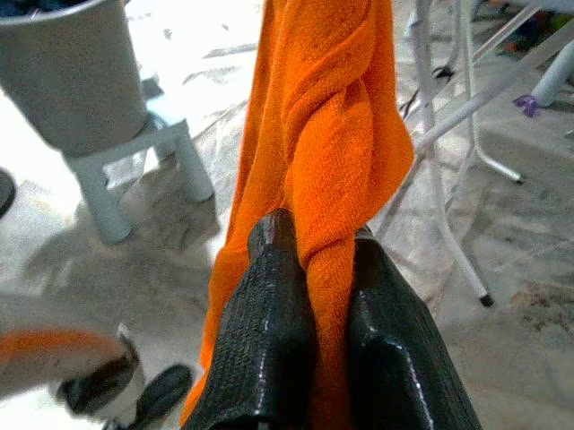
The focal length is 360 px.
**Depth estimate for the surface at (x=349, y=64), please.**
Approximately 70 mm.

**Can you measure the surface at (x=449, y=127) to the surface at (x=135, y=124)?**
Around 665 mm.

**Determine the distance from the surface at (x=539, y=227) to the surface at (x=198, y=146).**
I'd say 1047 mm.

